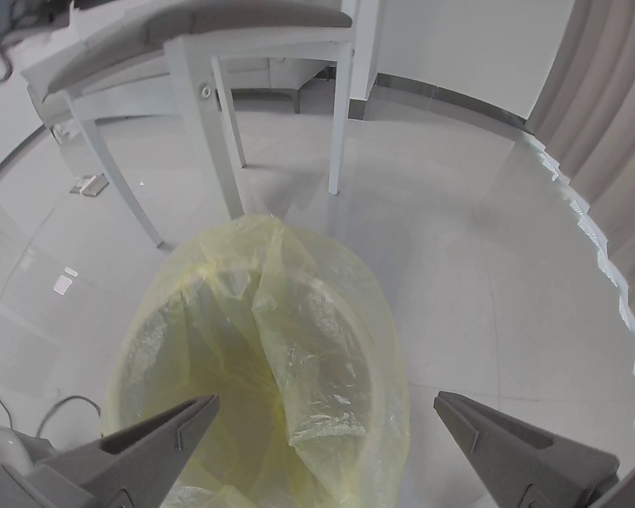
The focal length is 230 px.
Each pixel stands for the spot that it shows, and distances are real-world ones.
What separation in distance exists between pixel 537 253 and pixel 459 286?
1.236 feet

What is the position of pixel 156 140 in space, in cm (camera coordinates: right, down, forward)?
(-75.4, -55.0, 93.6)

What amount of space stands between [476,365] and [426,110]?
1.388m

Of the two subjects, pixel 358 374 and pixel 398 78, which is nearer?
pixel 358 374

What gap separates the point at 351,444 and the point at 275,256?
0.150 m

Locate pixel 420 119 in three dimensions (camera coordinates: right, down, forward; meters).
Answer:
(0.533, -0.713, 1.090)

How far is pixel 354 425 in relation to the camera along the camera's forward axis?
0.133 m

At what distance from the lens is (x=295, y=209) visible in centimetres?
62.3

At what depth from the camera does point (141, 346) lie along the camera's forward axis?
0.552 ft

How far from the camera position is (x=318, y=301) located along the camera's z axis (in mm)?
190

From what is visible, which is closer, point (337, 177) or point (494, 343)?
point (494, 343)

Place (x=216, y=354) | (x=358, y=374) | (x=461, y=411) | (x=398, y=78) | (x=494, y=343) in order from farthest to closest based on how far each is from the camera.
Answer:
(x=398, y=78)
(x=494, y=343)
(x=216, y=354)
(x=358, y=374)
(x=461, y=411)

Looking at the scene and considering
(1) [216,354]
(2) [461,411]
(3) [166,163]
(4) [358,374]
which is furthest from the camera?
(3) [166,163]

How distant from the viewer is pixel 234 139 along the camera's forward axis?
676mm

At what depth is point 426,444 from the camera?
29.2 centimetres

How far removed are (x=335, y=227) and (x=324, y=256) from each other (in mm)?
356

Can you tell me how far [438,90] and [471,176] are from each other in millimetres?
1011

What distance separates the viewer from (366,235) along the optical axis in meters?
0.570

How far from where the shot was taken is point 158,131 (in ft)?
3.306

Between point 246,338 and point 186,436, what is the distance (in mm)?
209

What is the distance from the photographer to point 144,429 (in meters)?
0.047

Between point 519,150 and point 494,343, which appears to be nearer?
point 494,343

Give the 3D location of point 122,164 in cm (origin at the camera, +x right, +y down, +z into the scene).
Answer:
(-85.1, -41.1, 82.5)
